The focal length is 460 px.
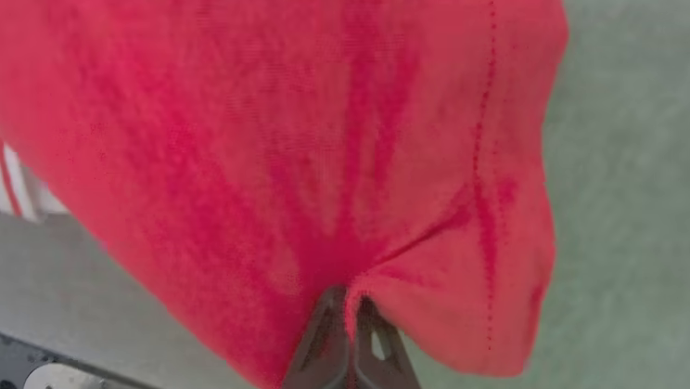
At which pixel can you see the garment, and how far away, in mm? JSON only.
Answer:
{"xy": [272, 70], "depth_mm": 108}

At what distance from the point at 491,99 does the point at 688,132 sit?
5.0 cm

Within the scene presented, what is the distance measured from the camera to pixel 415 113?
0.105 m

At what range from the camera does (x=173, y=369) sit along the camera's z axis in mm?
157

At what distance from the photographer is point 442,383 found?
0.476 feet

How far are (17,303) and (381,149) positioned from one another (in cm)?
14.4

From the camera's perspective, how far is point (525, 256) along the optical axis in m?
0.106

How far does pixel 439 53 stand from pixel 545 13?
0.078 feet

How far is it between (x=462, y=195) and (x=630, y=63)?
0.049m

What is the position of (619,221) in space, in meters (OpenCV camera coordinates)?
(0.071, 0.007, 0.118)

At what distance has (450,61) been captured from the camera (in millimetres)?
101

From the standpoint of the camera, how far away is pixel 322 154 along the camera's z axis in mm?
111

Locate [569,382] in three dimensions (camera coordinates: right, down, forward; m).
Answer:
(0.069, 0.058, 0.138)

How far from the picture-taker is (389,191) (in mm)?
110

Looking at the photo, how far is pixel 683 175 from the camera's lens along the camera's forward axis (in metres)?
0.112
